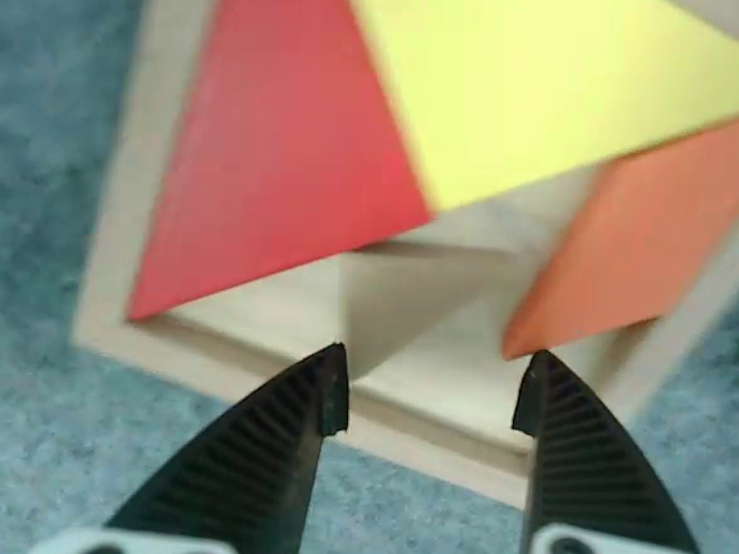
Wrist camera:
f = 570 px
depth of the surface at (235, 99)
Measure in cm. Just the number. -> 10.9
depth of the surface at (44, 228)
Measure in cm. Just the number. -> 13.0
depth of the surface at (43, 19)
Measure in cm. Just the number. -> 11.1
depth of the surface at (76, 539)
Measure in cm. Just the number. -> 7.3
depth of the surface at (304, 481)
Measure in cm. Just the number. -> 10.0
